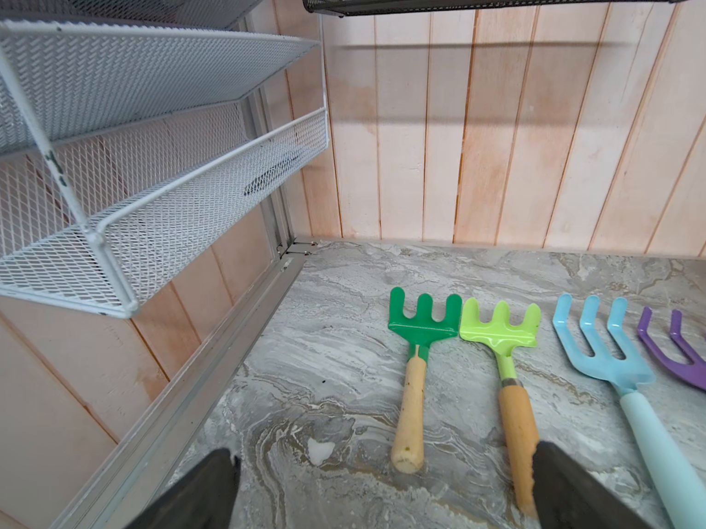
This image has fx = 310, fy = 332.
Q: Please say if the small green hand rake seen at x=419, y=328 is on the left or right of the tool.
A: Going by the photo, right.
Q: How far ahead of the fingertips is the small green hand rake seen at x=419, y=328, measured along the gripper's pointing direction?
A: 19.9 cm or so.
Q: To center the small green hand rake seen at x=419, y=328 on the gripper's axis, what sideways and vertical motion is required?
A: It's 3.8 cm right and 9.4 cm down in the gripper's frame.
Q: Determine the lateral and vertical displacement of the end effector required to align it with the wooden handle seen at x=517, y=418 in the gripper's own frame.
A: The alignment correction needed for the wooden handle seen at x=517, y=418 in the gripper's frame is 9.7 cm right and 9.5 cm down.
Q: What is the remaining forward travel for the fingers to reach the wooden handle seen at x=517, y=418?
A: That'd be 9.5 cm.
